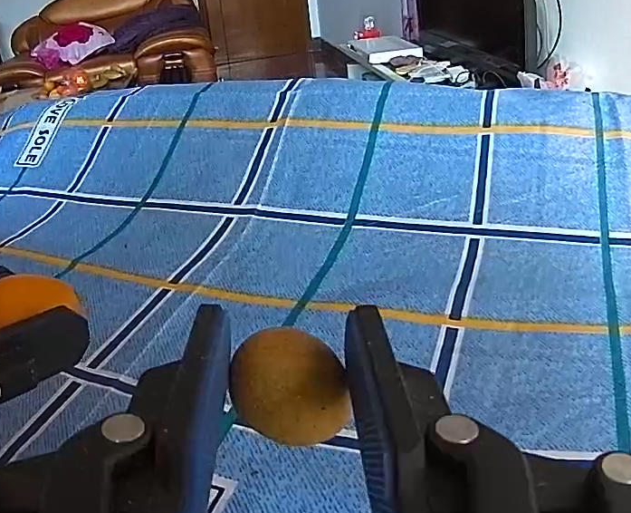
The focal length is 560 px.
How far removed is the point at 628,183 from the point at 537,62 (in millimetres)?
1317

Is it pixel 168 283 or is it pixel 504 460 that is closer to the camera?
pixel 504 460

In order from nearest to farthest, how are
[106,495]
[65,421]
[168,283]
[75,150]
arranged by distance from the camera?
[106,495] → [65,421] → [168,283] → [75,150]

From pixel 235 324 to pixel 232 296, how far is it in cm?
2.4

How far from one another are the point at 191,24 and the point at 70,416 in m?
3.58

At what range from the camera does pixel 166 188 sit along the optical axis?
0.40 meters

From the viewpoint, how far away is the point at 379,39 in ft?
7.49

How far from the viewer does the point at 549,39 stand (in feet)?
4.89

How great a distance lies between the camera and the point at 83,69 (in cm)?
286.1

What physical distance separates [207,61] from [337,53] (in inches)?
45.03

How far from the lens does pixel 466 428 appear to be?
0.08 meters

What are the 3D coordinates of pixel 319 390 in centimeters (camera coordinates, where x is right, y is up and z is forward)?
(0.1, -2.9, 11.7)

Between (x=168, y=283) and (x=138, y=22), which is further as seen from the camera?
(x=138, y=22)

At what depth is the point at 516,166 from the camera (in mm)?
336

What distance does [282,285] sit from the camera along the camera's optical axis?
30.2cm

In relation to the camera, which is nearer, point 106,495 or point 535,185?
point 106,495

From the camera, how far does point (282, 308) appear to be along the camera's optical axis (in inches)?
11.20

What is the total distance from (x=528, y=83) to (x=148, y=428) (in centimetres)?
149.0

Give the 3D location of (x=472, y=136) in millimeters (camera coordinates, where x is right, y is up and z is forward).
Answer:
(105, 78, 354)

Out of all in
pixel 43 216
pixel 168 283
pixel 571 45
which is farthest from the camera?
pixel 571 45

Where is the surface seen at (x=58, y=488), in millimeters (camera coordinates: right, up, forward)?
(-34, -33, 65)

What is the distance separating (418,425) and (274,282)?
0.735ft

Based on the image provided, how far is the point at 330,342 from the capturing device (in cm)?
25.7
